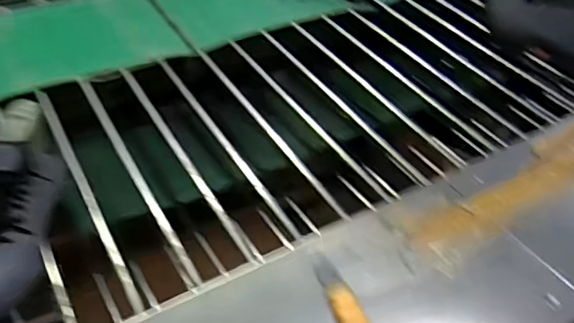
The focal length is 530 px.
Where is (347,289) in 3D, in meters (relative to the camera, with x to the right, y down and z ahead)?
(0.064, 0.136, 0.551)

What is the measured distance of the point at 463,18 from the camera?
3.691ft

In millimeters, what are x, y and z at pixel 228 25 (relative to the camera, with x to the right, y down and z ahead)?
(-113, -261, 1042)

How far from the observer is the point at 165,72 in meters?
0.919

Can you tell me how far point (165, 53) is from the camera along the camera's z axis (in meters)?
0.972

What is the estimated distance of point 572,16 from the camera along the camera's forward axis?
970 mm

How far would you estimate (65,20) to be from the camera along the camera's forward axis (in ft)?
3.318

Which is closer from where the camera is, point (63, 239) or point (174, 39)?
point (63, 239)

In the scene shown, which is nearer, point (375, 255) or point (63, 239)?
point (375, 255)

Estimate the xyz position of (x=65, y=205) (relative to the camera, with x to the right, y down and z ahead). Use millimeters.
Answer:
(-378, 78, 907)

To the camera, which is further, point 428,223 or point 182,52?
point 182,52

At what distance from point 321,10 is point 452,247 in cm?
66.9

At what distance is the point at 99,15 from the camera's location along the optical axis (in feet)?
3.376

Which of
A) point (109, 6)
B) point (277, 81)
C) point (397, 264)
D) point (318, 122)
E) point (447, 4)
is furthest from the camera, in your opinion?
point (447, 4)

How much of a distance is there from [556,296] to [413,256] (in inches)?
6.22

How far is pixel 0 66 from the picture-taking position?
0.908 m

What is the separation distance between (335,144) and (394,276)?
0.900 ft

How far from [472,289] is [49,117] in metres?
0.675

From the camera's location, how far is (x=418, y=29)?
1098 millimetres

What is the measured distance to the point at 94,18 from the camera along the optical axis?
1022 millimetres

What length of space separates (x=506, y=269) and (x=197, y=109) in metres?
0.517

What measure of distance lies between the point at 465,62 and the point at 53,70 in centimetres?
74.4

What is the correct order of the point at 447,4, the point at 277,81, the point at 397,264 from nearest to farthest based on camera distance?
1. the point at 397,264
2. the point at 277,81
3. the point at 447,4
